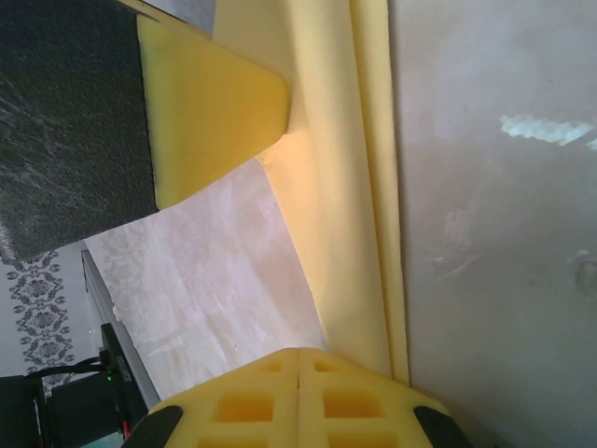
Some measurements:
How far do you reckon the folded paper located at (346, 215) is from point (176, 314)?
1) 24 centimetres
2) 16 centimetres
2

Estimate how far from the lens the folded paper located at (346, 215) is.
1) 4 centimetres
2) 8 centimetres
2

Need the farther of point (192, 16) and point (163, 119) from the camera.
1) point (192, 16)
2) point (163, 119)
1

